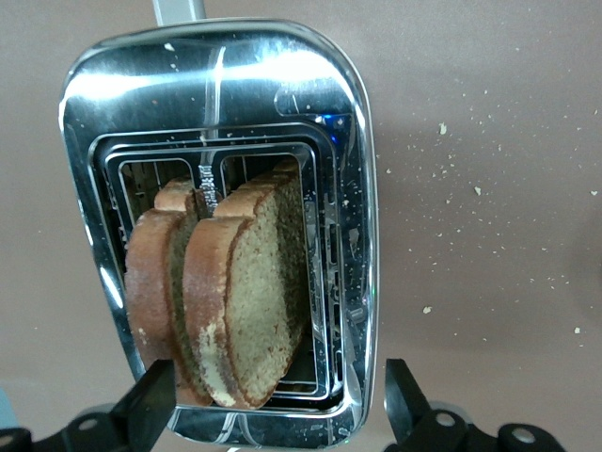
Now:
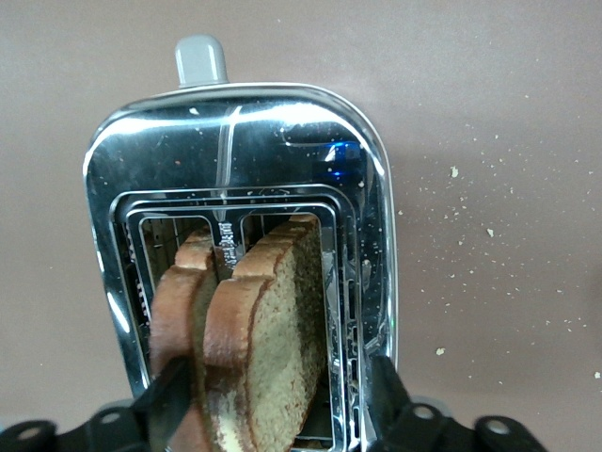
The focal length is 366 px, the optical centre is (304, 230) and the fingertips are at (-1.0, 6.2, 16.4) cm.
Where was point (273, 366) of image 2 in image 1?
[255, 307]
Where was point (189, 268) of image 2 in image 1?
[168, 210]
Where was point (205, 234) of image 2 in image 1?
[186, 180]
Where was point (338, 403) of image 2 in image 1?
[320, 346]
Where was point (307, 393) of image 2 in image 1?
[291, 339]
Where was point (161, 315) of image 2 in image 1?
[136, 253]
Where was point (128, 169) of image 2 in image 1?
[104, 110]
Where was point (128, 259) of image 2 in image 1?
[109, 206]
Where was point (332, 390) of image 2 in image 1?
[315, 333]
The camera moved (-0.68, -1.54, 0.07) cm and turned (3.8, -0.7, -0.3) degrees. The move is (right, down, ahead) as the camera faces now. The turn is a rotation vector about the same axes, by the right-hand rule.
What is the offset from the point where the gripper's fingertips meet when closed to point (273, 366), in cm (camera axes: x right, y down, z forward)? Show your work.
In image 1: (255, 307)
Lens distortion: small
With the camera's turn undone = (255, 307) rotated by (-3.8, 0.7, 0.3) degrees = (258, 332)
Parallax in y = 332 − 366 = -34 px
Pixels from centre = 332 − 230 = 102 px
Depth = (focal length × move down − pixels from centre × move ahead) / parallax = (366 × (-1.54) − 102 × 0.07) / (-34) = (-563.64 − 7.14) / (-34) = -570.78 / (-34) = 16.8 cm
Right of the camera = (x − centre x) × depth / focal length = (273 − 304) × 16.8 / 366 = -1.4 cm
Down from the camera = (y − centre y) × depth / focal length = (366 − 230) × 16.8 / 366 = 6.2 cm
From the fingertips = (right, down, depth) − fingertips = (-1.4, 6.2, 16.8) − (-1.0, 6.2, 16.4) = (-0.4, 0.0, 0.4) cm
Between the fingers? yes
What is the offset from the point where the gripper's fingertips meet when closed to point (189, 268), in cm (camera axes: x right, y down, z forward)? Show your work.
In image 1: (168, 210)
Lens distortion: small
With the camera's turn undone = (168, 210) rotated by (-3.8, 0.7, 0.3) degrees = (173, 234)
Parallax in y = 234 − 268 = -34 px
Pixels from centre = 234 − 230 = 4 px
Depth = (focal length × move down − pixels from centre × move ahead) / parallax = (366 × (-1.54) − 4 × 0.07) / (-34) = (-563.64 − 0.28) / (-34) = -563.92 / (-34) = 16.6 cm
Right of the camera = (x − centre x) × depth / focal length = (189 − 304) × 16.6 / 366 = -5.2 cm
Down from the camera = (y − centre y) × depth / focal length = (268 − 230) × 16.6 / 366 = 1.7 cm
From the fingertips = (right, down, depth) − fingertips = (-5.2, 1.7, 16.6) − (-1.0, 6.2, 16.4) = (-4.2, -4.5, 0.2) cm
Between the fingers? no
